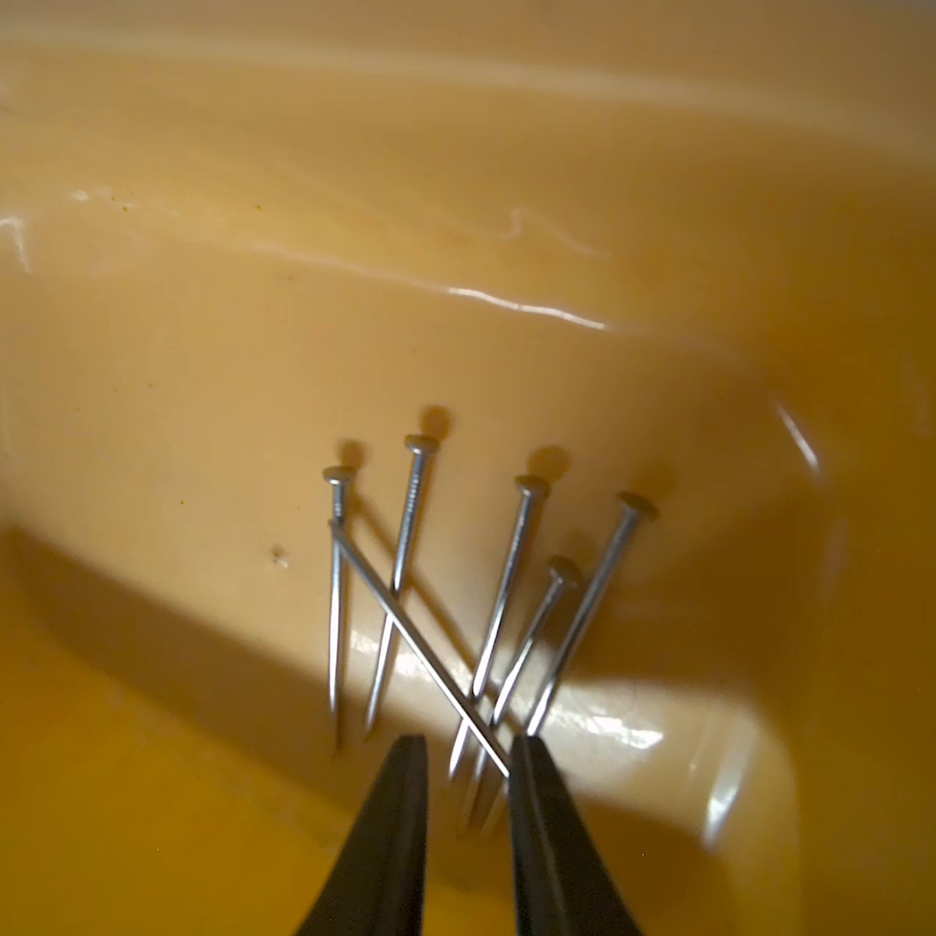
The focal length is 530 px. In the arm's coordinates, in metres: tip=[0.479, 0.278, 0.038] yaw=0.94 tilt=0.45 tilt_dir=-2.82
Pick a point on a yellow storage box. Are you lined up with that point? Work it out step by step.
Yellow storage box: at (200, 242)
Going straight down, the gripper lands at: (498, 698)
Error right in the image ≈ -0.069 m
Error up in the image ≈ 0.088 m
Image right, in the arm's axes = (cos(yaw), sin(yaw)) = (cos(0.94), sin(0.94)) = (0.590, 0.808)
Image up, in the arm's axes = (-sin(yaw), cos(yaw)) = (-0.808, 0.590)
Move = error right × image right + error up × image up = -0.069 × (0.590, 0.808) + 0.088 × (-0.808, 0.590) = (-0.112, -0.004) m
New position = tip + move = (0.479, 0.278) + (-0.112, -0.004) = (0.367, 0.274) m
Length of the move = √((-0.112)² + (-0.004)²) = 0.112 m
Lined up (within 0.02 m)? 0.112 ≥ 0.02, so no
